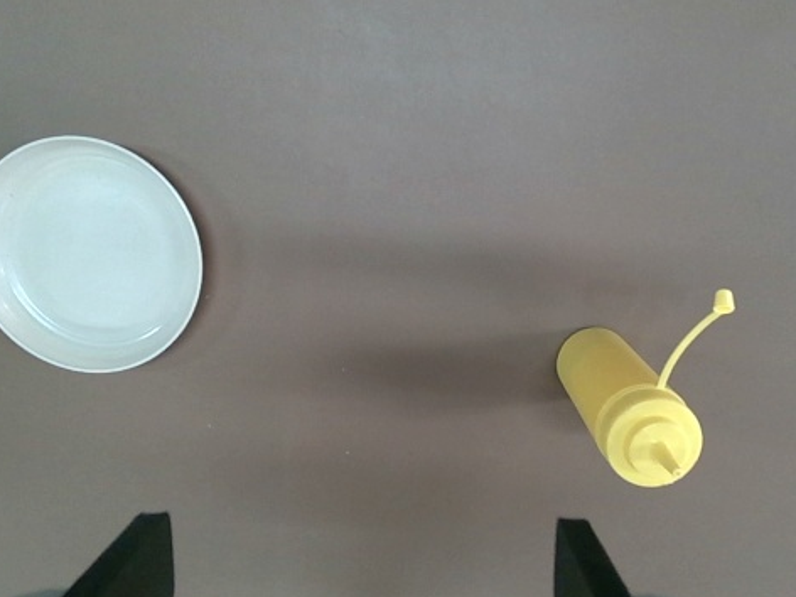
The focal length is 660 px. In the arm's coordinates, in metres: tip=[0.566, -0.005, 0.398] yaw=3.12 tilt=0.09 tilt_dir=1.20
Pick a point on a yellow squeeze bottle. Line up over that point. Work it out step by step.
Yellow squeeze bottle: pixel (646, 429)
Spot straight below the gripper: (409, 273)
Offset right in the picture ≈ 0.124 m
Offset up in the picture ≈ -0.041 m
Picture right, in the arm's axes = (cos(yaw), sin(yaw)) = (cos(3.12), sin(3.12)) = (-1.000, 0.022)
Picture up, in the arm's axes = (-sin(yaw), cos(yaw)) = (-0.022, -1.000)
Move = offset right × picture right + offset up × picture up = 0.124 × (-1.000, 0.022) + (-0.041) × (-0.022, -1.000) = (-0.123, 0.044) m
New position = tip + move = (0.566, -0.005) + (-0.123, 0.044) = (0.443, 0.039) m
Distance to move = √((-0.123)² + 0.044²) = 0.131 m
Lined up before the move (within 0.02 m)? 0.131 ≥ 0.02, so no
